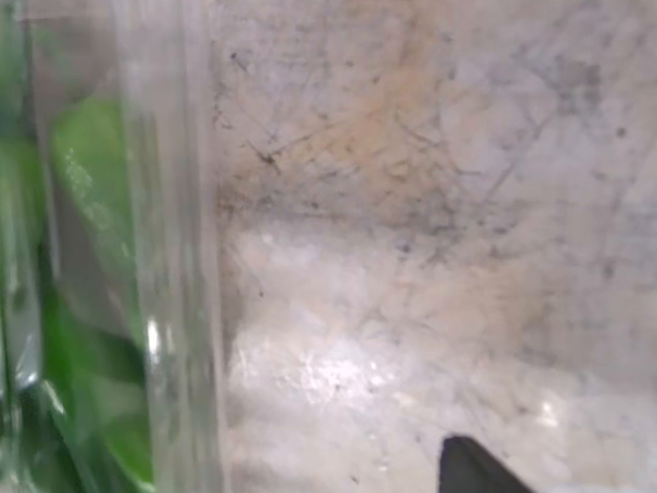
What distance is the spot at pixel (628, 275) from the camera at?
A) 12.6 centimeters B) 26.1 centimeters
A
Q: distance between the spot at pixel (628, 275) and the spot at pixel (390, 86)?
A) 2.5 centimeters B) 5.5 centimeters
B
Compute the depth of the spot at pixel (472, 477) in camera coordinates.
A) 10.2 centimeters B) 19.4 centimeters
A
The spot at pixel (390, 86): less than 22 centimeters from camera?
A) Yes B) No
A
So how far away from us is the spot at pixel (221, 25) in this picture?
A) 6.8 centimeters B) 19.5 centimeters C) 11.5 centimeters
C
